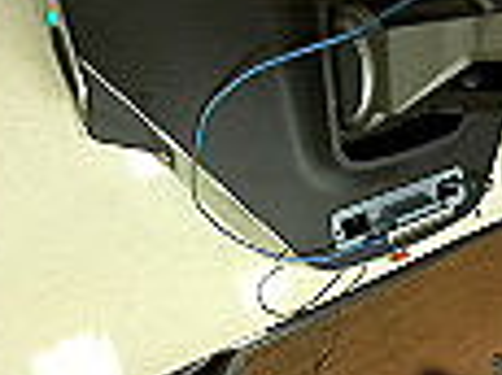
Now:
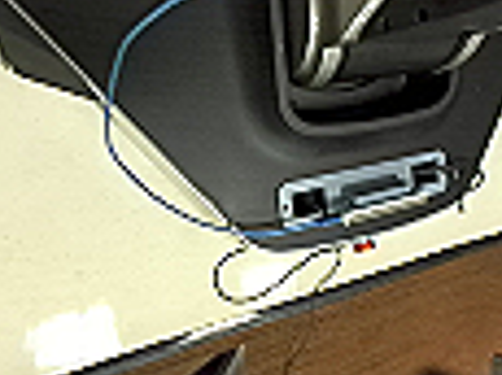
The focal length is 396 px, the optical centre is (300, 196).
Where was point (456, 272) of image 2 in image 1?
[463, 261]
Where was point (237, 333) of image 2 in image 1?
[270, 342]
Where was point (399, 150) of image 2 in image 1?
[426, 171]
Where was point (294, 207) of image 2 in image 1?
[345, 231]
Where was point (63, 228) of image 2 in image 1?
[109, 264]
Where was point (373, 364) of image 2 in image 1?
[393, 355]
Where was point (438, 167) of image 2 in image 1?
[459, 181]
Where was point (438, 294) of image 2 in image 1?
[446, 284]
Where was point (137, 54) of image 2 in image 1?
[215, 121]
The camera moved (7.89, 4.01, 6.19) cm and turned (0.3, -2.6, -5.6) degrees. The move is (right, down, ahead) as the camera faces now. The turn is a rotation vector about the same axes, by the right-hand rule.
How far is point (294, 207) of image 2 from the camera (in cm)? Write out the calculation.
Match in image 1: (345, 231)
Lens distortion: small
Corrected for the turn = (345, 231) rotated by (-0.3, 2.6, 5.6) degrees = (360, 238)
Disparity in x = 360 - 294 = 66 px
Pixels from centre = 360 - 300 = 60 px
Depth = (focal length * move right - pixels from centre * move ahead) / disparity = (396 * 7.89 - 60 * 6.19) / 66 = (3124.44 - 371.4) / 66 = 2753.04 / 66 = 41.7 cm
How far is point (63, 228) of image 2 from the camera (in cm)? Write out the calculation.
Match in image 1: (109, 264)
Lens distortion: small
Corrected for the turn = (109, 264) rotated by (-0.3, 2.6, 5.6) degrees = (125, 247)
Disparity in x = 125 - 63 = 62 px
Pixels from centre = 125 - 300 = -175 px
Depth = (focal length * move right - pixels from centre * move ahead) / disparity = (396 * 7.89 - (-175) * 6.19) / 62 = (3124.44 - (-1083.25)) / 62 = 4207.69 / 62 = 67.9 cm
